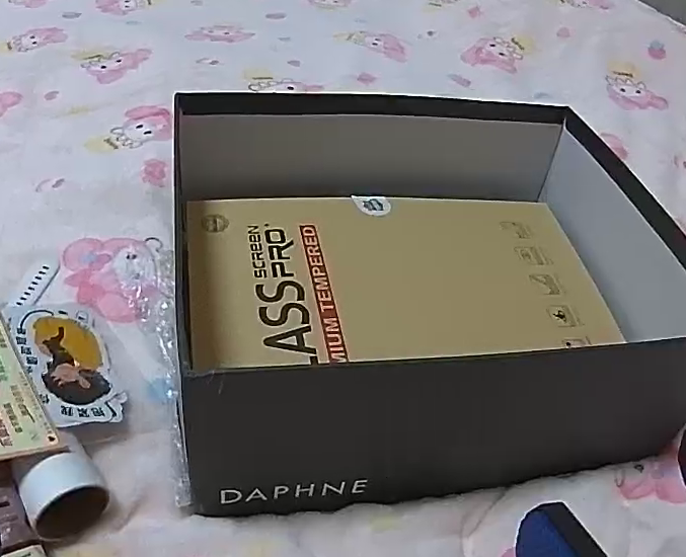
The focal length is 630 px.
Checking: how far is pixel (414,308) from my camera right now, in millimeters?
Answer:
The camera is 377 mm from pixel (414,308).
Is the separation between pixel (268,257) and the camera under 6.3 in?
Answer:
no
